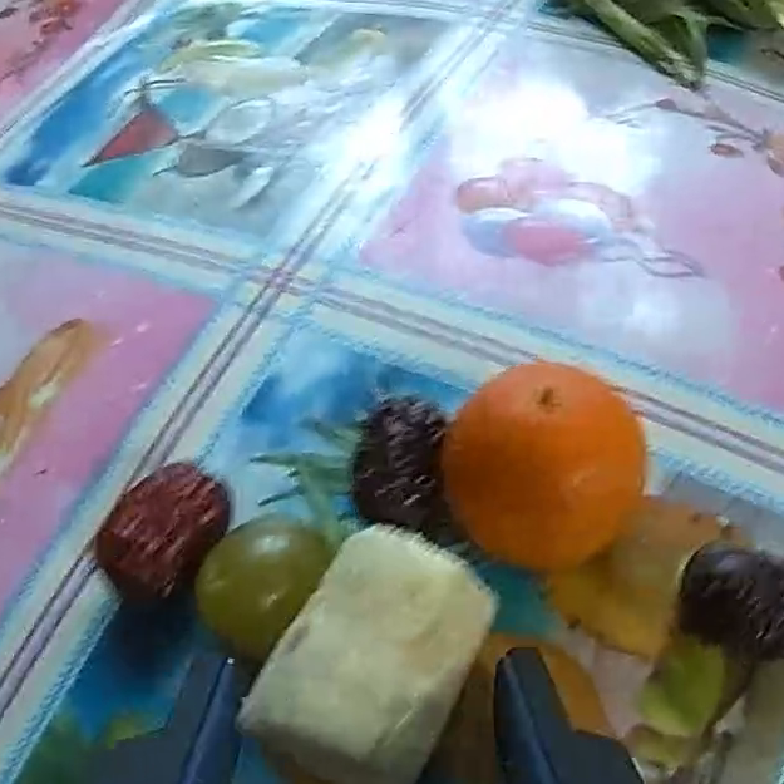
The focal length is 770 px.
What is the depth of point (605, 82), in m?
0.210
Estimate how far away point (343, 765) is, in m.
0.105
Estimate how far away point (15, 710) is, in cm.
13.6
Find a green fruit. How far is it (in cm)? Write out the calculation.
Location: (266, 567)
Opposite edges: (216, 635), (296, 522)
Size in the image = √((296 - 216)² + (635 - 522)²) = 138 px
True size ≈ 2.4 cm
Distance from the camera = focal length · true size / size in the image = 770 · 2.4 / 138 = 13.4 cm
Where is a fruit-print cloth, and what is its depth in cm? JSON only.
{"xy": [295, 154], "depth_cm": 20.3}
